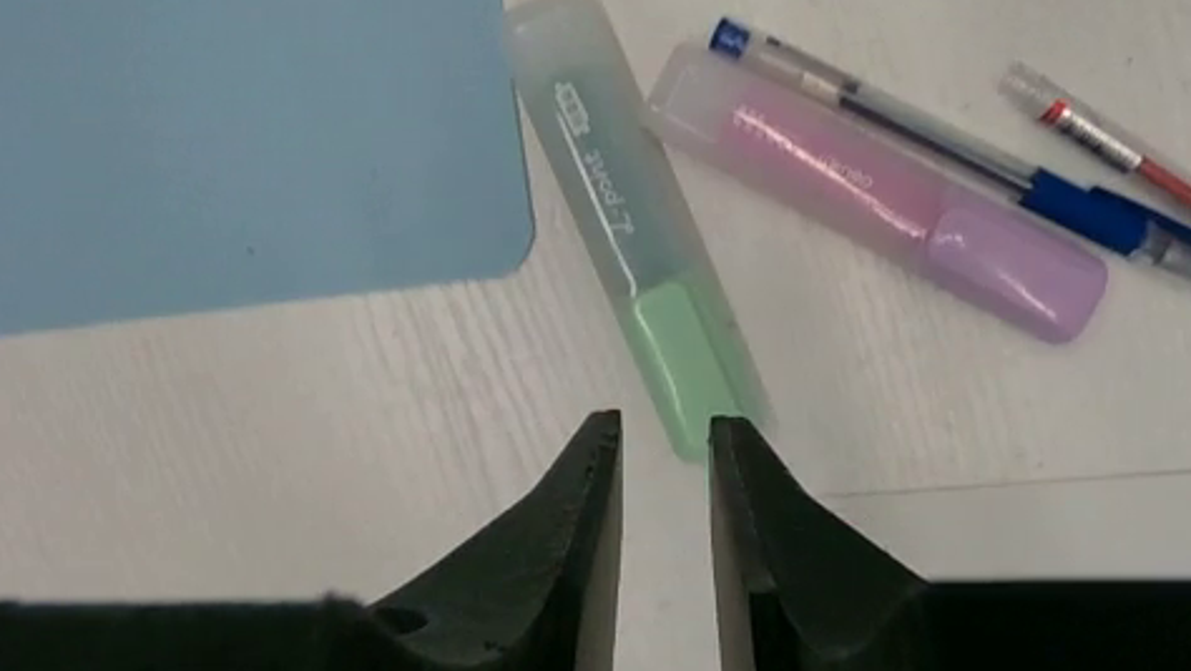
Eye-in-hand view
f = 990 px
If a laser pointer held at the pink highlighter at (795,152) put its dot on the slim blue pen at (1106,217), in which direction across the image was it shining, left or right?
right
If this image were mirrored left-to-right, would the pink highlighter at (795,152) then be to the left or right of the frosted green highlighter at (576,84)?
left
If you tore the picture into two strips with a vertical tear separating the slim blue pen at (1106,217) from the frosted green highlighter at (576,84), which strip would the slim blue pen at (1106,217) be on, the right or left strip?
right
